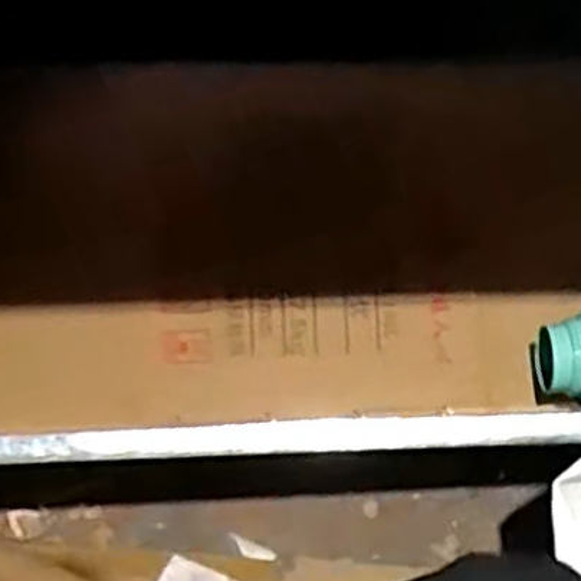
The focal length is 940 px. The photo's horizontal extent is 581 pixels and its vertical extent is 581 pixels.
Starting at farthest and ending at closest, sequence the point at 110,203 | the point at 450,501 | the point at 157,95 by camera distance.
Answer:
the point at 450,501 > the point at 110,203 > the point at 157,95

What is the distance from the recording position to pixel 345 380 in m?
0.877

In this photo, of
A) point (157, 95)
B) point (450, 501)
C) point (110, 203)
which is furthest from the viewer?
point (450, 501)

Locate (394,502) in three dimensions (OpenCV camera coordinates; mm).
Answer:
(106, 217, 945)

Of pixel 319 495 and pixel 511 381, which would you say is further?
pixel 319 495

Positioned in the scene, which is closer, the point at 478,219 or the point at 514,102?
the point at 514,102

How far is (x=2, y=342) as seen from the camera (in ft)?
2.872

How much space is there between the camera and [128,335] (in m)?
0.878

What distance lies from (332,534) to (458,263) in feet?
1.014

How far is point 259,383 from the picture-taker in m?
0.881

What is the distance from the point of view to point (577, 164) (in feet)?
2.841

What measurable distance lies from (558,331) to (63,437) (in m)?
0.416

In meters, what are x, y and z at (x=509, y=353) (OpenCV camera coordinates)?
(0.204, 0.058, 0.861)

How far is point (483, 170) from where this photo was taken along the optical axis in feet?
2.808

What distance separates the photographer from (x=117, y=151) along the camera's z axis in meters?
0.789

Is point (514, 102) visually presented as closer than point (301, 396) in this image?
Yes

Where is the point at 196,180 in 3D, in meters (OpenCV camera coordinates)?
(-0.076, -0.089, 0.824)

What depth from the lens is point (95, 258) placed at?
89.9 centimetres

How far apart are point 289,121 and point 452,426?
271 mm

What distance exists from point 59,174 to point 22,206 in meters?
0.055

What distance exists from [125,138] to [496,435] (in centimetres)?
37.1

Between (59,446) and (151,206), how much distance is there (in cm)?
22.6

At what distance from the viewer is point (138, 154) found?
79.2 cm
